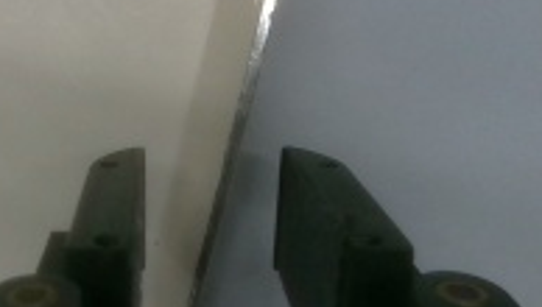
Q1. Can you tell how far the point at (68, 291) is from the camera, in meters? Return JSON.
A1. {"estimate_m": 0.066}

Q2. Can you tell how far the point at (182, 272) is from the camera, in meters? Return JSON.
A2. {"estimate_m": 0.131}

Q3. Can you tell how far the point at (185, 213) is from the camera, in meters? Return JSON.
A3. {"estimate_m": 0.129}

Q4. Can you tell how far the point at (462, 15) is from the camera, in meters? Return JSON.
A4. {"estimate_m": 0.126}

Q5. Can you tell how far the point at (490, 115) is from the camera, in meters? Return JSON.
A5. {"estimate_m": 0.131}

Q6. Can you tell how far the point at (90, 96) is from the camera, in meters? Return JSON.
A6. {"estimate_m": 0.122}

